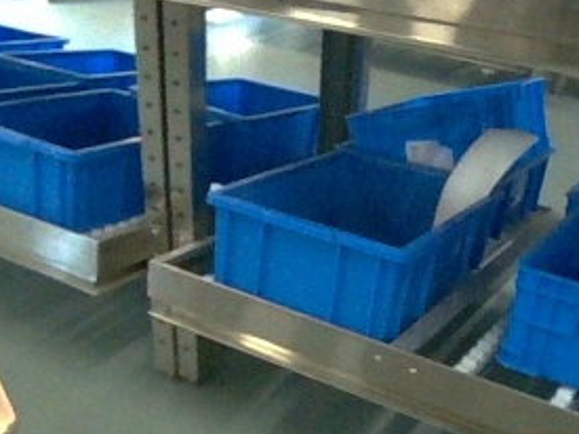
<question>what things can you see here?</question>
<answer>blue plastic bins, metal racks, a curved pale strip, a grey floor</answer>
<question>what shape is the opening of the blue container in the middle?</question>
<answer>it's a rectangle.</answer>
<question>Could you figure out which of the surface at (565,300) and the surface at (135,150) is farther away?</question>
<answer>surface at (135,150)</answer>
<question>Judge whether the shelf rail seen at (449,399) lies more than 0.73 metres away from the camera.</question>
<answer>yep</answer>
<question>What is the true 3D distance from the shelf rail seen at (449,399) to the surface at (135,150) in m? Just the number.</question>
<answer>0.74</answer>
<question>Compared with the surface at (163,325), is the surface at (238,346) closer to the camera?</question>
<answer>yep</answer>
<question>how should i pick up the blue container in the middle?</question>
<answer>grip it by the rim and lift it level</answer>
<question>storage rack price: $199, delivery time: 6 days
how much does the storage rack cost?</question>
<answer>$199</answer>
